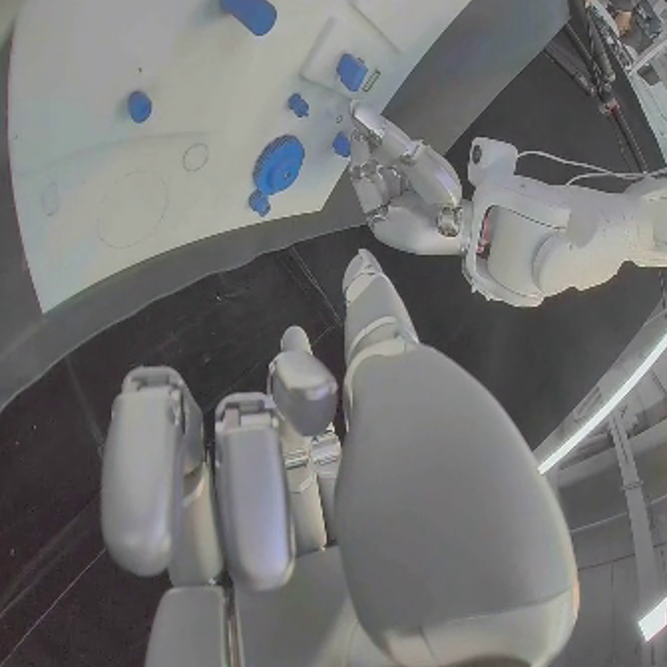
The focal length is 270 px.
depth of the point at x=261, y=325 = 93.4cm
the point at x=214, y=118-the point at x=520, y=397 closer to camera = The point at x=214, y=118
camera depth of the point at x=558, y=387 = 90.7cm
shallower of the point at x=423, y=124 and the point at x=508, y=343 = The point at x=423, y=124
